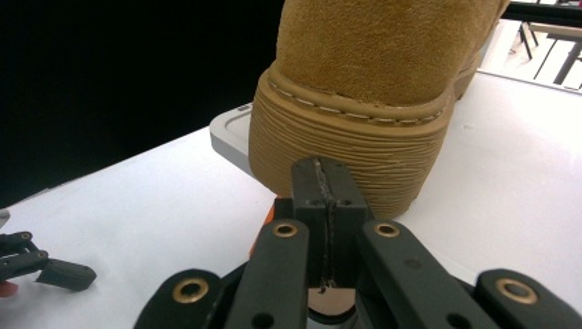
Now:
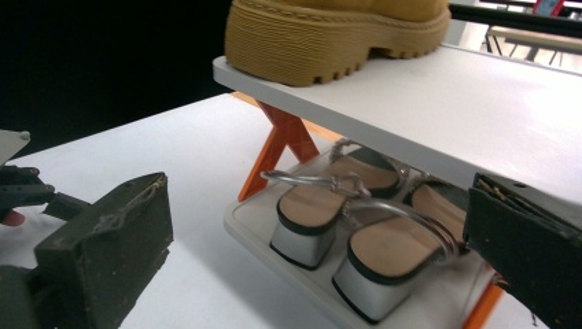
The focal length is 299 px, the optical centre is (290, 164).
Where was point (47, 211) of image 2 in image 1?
[41, 280]
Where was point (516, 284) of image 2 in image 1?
on the gripper
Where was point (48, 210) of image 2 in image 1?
[42, 278]
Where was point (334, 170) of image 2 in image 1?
hidden
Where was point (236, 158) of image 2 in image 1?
[249, 196]
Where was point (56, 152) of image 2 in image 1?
[62, 194]
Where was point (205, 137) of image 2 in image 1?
[216, 171]
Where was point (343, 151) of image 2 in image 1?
hidden
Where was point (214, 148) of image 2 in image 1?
[226, 185]
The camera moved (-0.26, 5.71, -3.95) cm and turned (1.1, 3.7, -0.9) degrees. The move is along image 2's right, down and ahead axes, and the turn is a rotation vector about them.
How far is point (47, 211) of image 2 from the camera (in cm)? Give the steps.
Match in image 1: (41, 280)
Lens distortion: small
Without the rotation = (41, 280) rotated by (-1.1, -3.7, 0.9) degrees = (2, 289)
Shift in y = 289 − 211 = 78 px
Pixels from centre = 289 − 164 = 125 px
Depth = (focal length × move down − pixels from centre × move ahead) ÷ shift = (299 × 5.71 − 125 × (-3.95)) ÷ 78 = (1707.29 − (-493.75)) ÷ 78 = 2201.04 ÷ 78 = 28.2 cm
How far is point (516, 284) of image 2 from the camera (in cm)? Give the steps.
Match in image 1: it moves with the camera, so can't triangulate
Depth ≈ 7.2 cm
